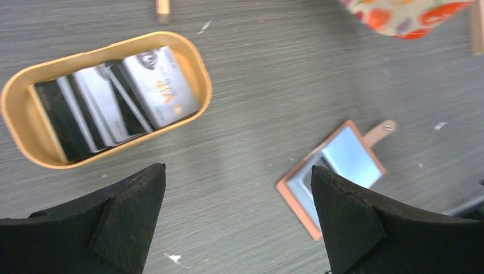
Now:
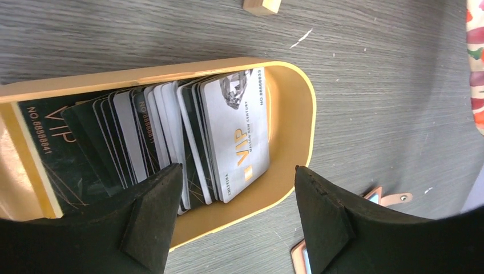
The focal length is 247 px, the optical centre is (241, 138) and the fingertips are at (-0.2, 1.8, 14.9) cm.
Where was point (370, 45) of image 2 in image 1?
[265, 18]
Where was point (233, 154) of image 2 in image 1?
[158, 95]
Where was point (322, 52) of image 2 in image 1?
[224, 31]
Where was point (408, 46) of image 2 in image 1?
[303, 10]
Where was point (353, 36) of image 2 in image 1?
[245, 16]
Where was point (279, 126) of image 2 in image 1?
[197, 80]
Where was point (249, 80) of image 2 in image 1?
[159, 55]
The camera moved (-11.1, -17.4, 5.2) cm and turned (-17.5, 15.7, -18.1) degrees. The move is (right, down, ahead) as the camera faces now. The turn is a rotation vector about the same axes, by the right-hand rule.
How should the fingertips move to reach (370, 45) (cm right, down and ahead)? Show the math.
Match in image 1: (265, 18)
Lens distortion: small
Corrected for the turn = (265, 18) rotated by (17.5, -15.7, 18.1) degrees = (253, -86)
Shift in y = -86 − 45 = -131 px
Pixels from centre = -86 − 138 = -224 px
Depth = (focal length × move down − pixels from centre × move ahead) / shift = (247 × (-17.4) − (-224) × 5.2) / (-131) = (-4297.8 − (-1164.8)) / (-131) = -3133 / (-131) = 23.9 cm
Right of the camera ≈ 12.6 cm
Down from the camera ≈ -9.1 cm
From the fingertips = (right, down, depth) − fingertips = (12.6, -9.1, 23.9) − (-0.2, 1.8, 14.9) = (12.8, -10.9, 9.0) cm
Between the fingers? no
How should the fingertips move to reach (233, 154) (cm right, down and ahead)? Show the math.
Match in image 1: (158, 95)
Lens distortion: small
Corrected for the turn = (158, 95) rotated by (17.5, -15.7, 18.1) degrees = (93, -48)
Shift in y = -48 − 154 = -202 px
Pixels from centre = -48 − 138 = -186 px
Depth = (focal length × move down − pixels from centre × move ahead) / shift = (247 × (-17.4) − (-186) × 5.2) / (-202) = (-4297.8 − (-967.2)) / (-202) = -3330.6 / (-202) = 16.5 cm
Right of the camera = (x − centre x) × depth / focal length = (233 − 241) × 16.5 / 247 = -0.5 cm
Down from the camera = (y − centre y) × depth / focal length = (154 − 138) × 16.5 / 247 = 1.1 cm
From the fingertips = (right, down, depth) − fingertips = (-0.5, 1.1, 16.5) − (-0.2, 1.8, 14.9) = (-0.3, -0.7, 1.6) cm
Between the fingers? no
